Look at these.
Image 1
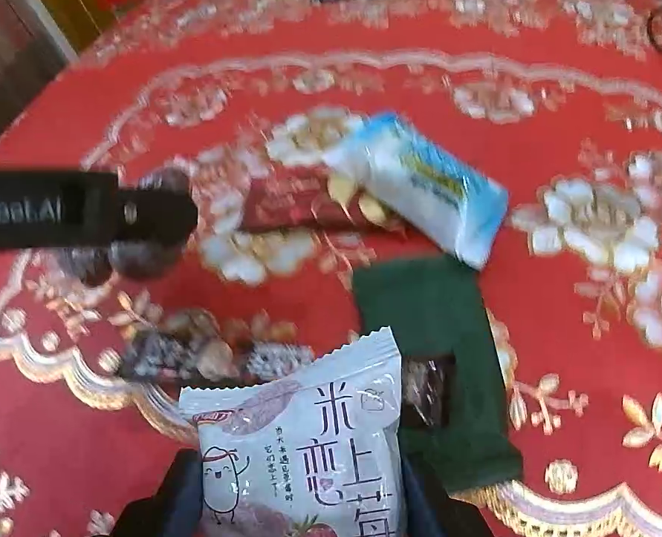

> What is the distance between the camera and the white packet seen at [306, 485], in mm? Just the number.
97
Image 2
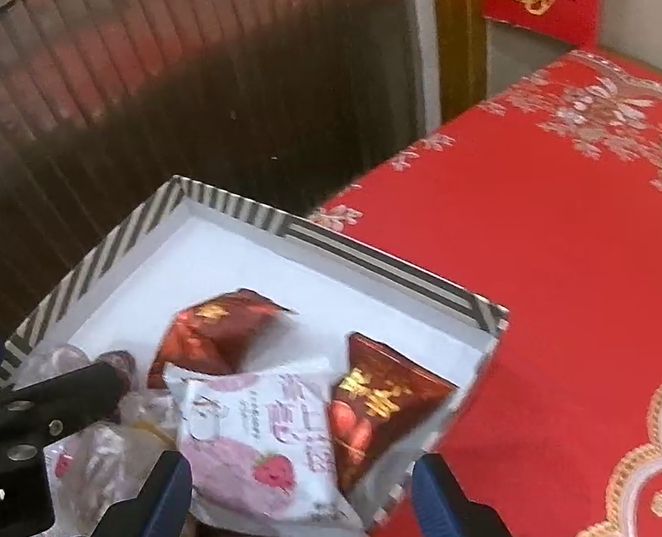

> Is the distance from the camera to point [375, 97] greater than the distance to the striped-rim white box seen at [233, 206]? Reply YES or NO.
YES.
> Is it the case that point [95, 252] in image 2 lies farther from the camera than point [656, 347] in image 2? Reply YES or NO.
YES.
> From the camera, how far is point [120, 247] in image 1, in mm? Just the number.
157
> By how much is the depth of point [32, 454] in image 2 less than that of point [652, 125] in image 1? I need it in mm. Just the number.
143
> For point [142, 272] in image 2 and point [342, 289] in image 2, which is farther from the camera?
point [142, 272] in image 2
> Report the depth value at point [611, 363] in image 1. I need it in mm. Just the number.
148
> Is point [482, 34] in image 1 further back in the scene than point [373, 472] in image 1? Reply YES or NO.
YES.
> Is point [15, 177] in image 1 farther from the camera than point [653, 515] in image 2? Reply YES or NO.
NO.
